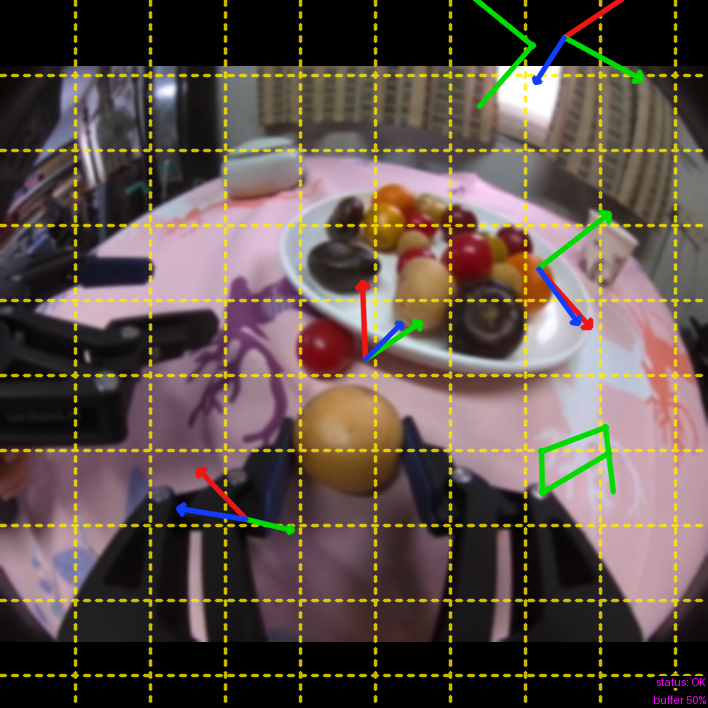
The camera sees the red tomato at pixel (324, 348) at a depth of 134 millimeters.
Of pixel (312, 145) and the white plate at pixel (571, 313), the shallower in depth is the white plate at pixel (571, 313).
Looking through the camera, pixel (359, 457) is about 94 millimeters away.
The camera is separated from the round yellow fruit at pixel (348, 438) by 96 millimeters.
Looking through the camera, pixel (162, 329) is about 85 millimeters away.
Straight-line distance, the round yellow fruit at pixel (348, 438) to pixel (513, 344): 85 millimeters.
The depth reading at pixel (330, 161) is 465 millimeters.
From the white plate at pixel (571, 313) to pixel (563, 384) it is 60 millimeters.
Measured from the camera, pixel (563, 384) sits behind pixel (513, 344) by 30 millimeters.
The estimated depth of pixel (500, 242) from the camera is 174 millimeters.
